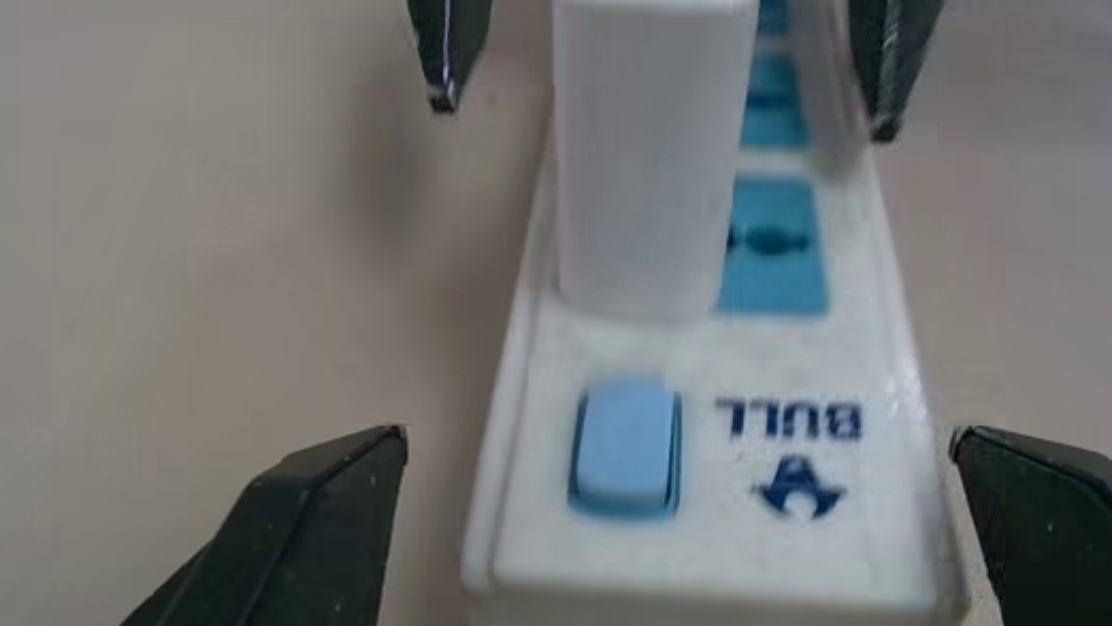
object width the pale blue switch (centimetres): 1.2
